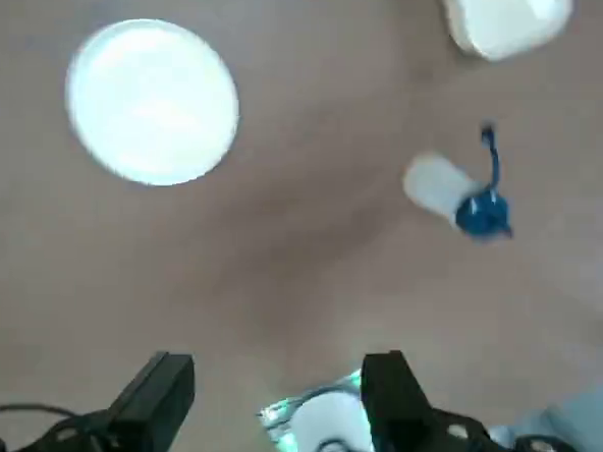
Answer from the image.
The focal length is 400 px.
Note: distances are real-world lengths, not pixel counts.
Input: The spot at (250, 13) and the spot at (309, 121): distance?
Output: roughly 14.0 cm
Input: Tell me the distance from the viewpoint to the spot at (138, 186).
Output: roughly 50.9 cm
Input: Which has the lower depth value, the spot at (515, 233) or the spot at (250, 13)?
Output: the spot at (250, 13)
